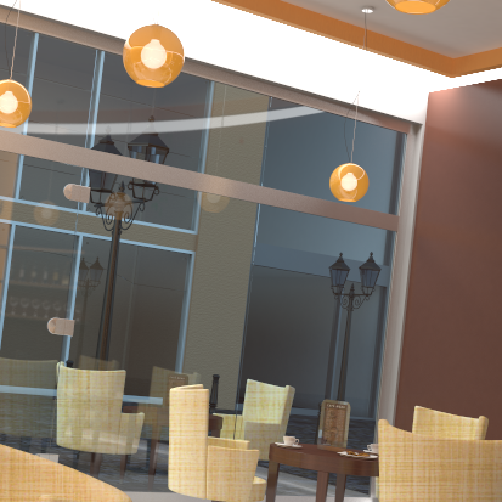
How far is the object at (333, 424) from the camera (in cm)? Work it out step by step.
Opposite edges: (336, 400), (331, 446)
Physical size ≈ 30.6 cm
Size in pixels = √((336 - 331)² + (446 - 400)²) = 46 px
Focal length ≈ 1080 px
Distance = focal length · physical size / size in pixels = 1080 · 30.6 / 46 = 718.4 cm
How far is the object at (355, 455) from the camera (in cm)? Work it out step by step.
Opposite edges: (336, 453), (378, 456)
Physical size ≈ 27.0 cm
Size in pixels = √((378 - 336)² + (456 - 453)²) = 42 px
Distance = focal length · physical size / size in pixels = 1080 · 27.0 / 42 = 694.3 cm
